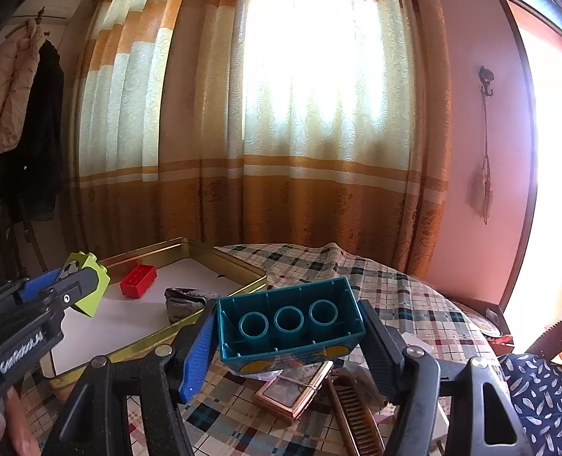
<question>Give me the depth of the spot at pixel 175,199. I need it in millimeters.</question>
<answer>762</answer>
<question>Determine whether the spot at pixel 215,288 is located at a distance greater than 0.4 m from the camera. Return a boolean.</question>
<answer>false</answer>
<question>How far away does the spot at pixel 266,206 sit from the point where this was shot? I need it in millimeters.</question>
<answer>763</answer>
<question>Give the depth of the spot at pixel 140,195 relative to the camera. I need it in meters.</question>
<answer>0.906</answer>
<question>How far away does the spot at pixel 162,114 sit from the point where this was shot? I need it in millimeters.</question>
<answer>680</answer>
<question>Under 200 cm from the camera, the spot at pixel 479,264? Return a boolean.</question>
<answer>true</answer>
